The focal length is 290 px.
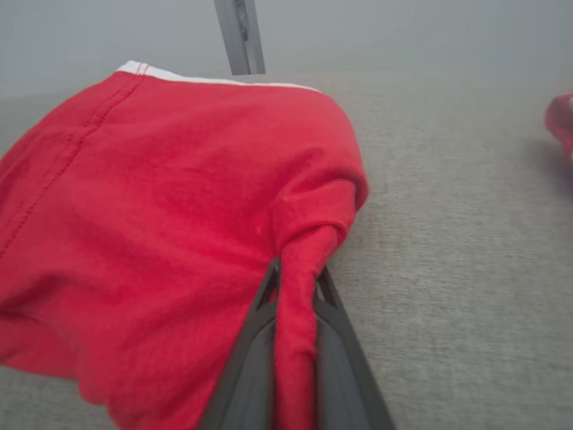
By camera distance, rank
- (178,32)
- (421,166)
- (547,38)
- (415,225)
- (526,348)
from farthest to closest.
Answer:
(178,32) → (547,38) → (421,166) → (415,225) → (526,348)

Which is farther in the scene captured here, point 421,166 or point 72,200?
point 421,166

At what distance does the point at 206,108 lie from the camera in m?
0.128

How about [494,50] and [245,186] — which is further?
[494,50]

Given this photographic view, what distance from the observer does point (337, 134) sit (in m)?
0.115

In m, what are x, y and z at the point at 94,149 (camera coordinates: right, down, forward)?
(-0.082, -0.028, 0.128)

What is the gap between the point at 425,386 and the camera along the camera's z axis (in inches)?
3.84

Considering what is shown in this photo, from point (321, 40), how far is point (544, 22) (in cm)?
36.5

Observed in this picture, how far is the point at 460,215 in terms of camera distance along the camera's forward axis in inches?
5.83

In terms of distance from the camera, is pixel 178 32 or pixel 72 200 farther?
pixel 178 32

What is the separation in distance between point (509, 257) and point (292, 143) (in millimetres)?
109

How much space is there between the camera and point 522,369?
0.318 ft

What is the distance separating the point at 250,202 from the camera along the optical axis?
10.9 centimetres

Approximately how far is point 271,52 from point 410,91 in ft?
1.367

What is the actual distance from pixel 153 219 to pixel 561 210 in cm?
19.2

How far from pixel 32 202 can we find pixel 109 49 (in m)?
0.685

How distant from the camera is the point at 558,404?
88 millimetres

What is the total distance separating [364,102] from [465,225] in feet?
0.510

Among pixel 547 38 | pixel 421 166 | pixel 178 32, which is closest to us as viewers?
pixel 421 166

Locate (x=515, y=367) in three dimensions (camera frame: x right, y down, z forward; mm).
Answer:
(82, 54, 98)

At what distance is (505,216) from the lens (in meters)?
0.145

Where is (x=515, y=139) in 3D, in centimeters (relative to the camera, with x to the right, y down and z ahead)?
(15.1, -5.0, 19.2)

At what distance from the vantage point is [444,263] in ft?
0.425
